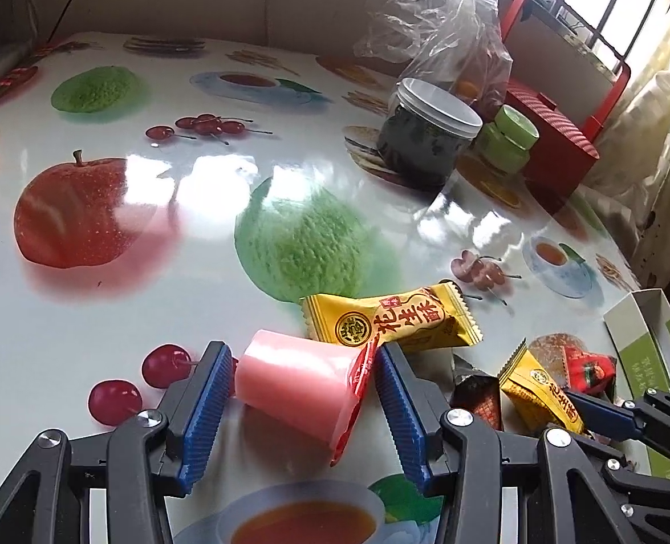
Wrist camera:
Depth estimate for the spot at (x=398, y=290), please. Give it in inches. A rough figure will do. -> 7
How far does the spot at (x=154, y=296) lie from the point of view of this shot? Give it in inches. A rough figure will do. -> 5
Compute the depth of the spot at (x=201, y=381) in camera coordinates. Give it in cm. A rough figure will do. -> 9
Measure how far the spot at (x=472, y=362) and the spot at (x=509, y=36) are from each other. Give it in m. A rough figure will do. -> 0.53
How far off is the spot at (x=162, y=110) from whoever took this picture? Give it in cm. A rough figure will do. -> 21
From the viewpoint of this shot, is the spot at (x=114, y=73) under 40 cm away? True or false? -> true
